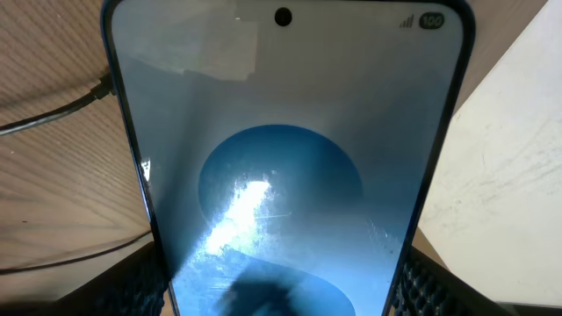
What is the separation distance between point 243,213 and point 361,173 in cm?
3.3

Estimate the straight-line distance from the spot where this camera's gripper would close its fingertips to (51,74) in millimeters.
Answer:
147

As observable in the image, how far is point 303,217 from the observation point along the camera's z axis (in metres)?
0.078

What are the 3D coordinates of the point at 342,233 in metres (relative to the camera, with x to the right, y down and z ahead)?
(0.017, 0.021, 0.079)

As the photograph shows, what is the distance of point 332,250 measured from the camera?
8.2 cm

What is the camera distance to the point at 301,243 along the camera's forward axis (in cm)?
8.1

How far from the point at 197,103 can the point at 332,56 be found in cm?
3.2

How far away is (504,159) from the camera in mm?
468

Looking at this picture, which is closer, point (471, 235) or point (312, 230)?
point (312, 230)

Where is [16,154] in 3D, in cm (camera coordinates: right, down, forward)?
(-16.5, -0.2, 17.5)

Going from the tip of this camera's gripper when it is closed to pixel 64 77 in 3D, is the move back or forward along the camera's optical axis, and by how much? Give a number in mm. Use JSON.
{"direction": "forward", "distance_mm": 52}

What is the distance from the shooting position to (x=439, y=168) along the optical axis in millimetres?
647

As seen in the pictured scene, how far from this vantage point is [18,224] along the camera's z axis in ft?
0.764

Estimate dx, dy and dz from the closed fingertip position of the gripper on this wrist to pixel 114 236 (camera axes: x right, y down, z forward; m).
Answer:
(-0.195, 0.057, 0.233)

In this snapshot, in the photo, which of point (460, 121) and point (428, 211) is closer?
point (460, 121)

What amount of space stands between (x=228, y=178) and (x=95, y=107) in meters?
0.143

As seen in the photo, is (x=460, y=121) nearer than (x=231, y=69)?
No

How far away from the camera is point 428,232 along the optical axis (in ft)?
2.699

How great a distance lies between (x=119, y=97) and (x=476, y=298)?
9.1 cm

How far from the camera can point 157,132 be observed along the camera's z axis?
70mm

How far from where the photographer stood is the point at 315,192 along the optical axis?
7.5cm

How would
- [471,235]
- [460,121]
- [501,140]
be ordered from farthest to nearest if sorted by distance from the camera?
[471,235]
[460,121]
[501,140]

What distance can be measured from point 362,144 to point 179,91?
44mm

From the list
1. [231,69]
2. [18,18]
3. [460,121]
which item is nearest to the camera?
[231,69]

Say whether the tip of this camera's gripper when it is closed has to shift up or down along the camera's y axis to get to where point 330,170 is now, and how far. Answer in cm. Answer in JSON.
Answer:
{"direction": "up", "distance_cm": 3.1}

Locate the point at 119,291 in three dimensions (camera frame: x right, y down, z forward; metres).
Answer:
(-0.039, 0.032, 0.067)

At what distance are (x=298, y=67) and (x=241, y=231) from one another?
4.7 centimetres
